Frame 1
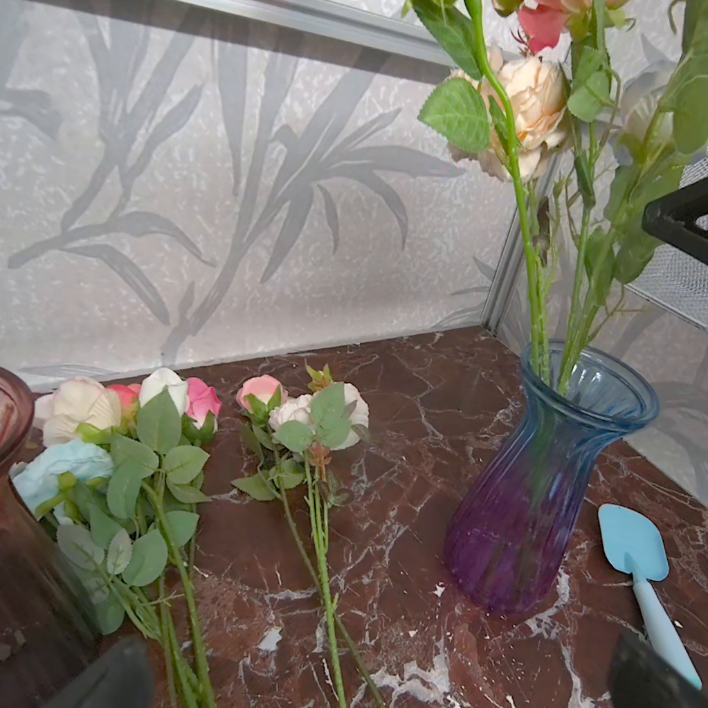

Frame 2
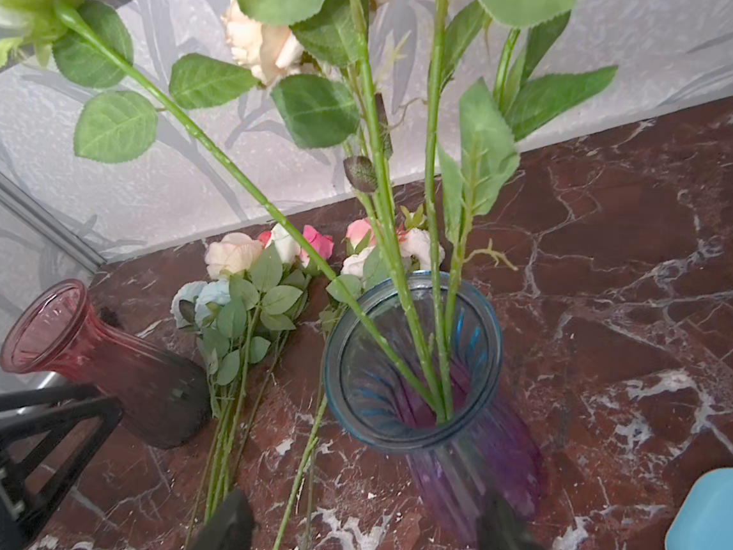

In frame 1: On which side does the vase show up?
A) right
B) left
A
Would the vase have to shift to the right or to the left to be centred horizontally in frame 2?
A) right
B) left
B
